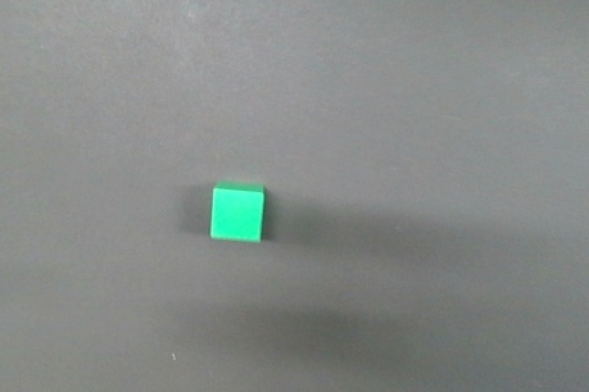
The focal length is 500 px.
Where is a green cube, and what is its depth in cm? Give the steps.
Position in the image: (238, 213)
Edge pixels: (211, 209), (265, 214)
Apparent size = √((265 - 211)² + (214 - 209)²) = 54 px
True size ≈ 3.8 cm
Distance from the camera = focal length · true size / apparent size = 500 · 3.8 / 54 = 35.2 cm
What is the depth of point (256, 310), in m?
0.403
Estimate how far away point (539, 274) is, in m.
0.391
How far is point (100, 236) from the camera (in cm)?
38.9
